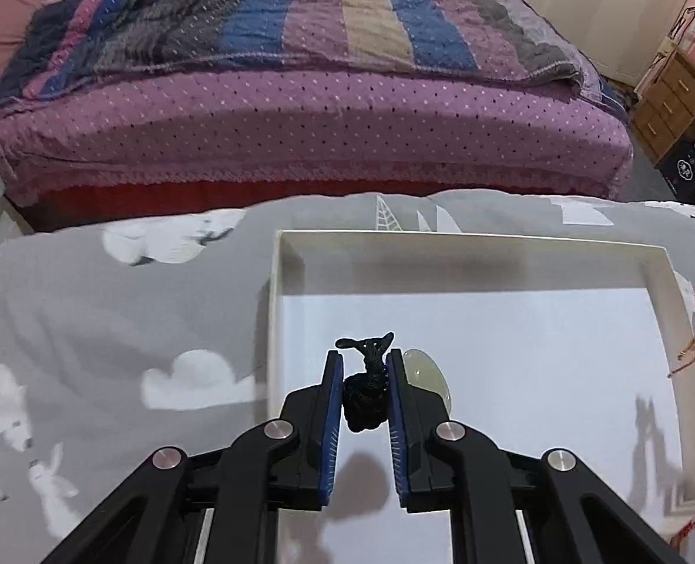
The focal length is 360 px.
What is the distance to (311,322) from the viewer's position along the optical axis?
0.213 meters

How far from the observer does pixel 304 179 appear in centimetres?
91.7

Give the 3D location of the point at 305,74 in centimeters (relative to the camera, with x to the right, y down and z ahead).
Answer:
(-10.3, -48.0, 74.3)

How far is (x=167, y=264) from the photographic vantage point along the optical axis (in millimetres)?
218

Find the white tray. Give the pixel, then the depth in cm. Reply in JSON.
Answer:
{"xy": [663, 274], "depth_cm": 23.3}

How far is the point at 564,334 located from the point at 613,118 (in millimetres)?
1049

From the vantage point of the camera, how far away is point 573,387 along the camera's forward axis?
0.208m

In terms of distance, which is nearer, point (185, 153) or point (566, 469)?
point (566, 469)

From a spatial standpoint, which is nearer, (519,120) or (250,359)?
(250,359)

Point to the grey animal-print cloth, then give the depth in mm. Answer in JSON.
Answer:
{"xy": [87, 309], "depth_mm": 197}

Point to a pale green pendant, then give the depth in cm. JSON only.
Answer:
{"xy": [425, 374], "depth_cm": 13.2}

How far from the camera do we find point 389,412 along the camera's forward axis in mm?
113

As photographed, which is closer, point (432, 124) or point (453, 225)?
point (453, 225)

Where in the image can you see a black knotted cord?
(363, 398)

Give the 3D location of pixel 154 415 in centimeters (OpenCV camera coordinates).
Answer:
(-11.2, 7.7, 17.8)

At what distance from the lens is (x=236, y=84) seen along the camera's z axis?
725 millimetres

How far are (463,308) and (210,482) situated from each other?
19.3 centimetres

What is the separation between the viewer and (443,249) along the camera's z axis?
216 mm

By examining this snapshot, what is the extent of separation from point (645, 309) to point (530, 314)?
13.8 centimetres

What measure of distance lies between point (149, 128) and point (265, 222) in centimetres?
71.1

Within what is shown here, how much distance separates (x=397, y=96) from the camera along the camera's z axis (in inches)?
29.81
